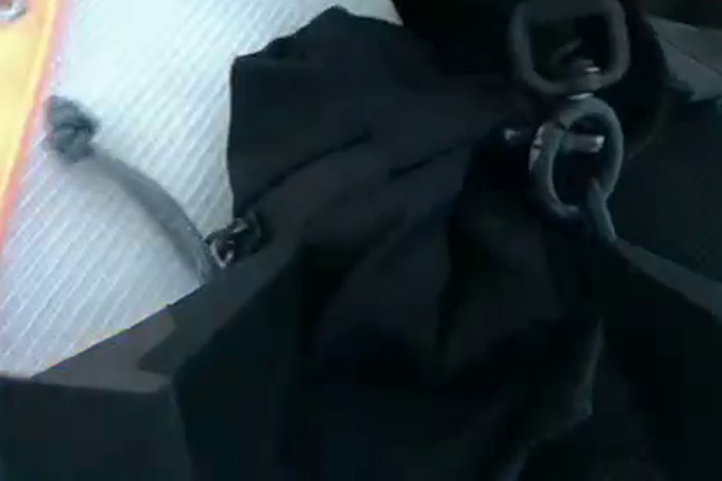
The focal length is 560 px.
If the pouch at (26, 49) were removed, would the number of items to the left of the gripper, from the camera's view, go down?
yes
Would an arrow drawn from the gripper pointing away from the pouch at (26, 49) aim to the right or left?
right
